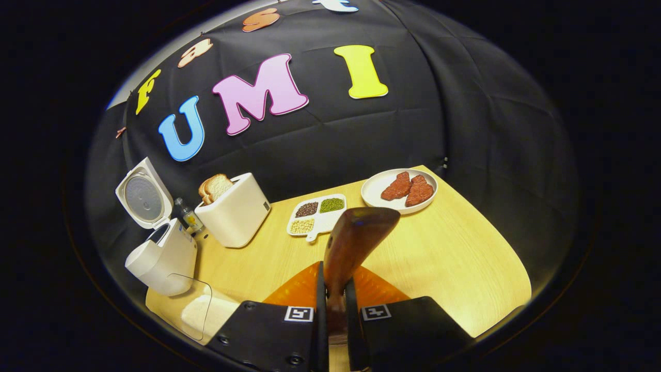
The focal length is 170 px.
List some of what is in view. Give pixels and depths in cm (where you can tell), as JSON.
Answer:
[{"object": "wooden spoon", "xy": [357, 237]}, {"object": "table", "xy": [454, 247], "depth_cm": 20.2}]

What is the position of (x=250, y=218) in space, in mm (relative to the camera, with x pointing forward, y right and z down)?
(419, -227, 94)

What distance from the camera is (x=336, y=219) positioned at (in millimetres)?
376

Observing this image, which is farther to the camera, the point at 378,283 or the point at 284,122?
the point at 284,122

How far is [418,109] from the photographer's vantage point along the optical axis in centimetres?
51.7

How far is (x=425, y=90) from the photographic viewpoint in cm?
47.5

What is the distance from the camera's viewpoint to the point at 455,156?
0.57 meters

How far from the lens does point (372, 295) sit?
8.5 centimetres

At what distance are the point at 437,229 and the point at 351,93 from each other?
53.5cm

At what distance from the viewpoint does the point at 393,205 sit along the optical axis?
13.93 inches

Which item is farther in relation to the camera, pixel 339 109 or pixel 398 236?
pixel 339 109

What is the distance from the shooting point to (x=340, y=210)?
0.40 m

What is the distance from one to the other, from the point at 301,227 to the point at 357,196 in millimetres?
177

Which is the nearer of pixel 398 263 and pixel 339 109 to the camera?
pixel 398 263

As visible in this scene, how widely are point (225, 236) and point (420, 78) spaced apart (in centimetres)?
91.7

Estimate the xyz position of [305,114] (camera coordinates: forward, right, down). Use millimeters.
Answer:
(519, -88, -293)

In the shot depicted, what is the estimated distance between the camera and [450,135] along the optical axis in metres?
0.55

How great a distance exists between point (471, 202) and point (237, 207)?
89.1cm
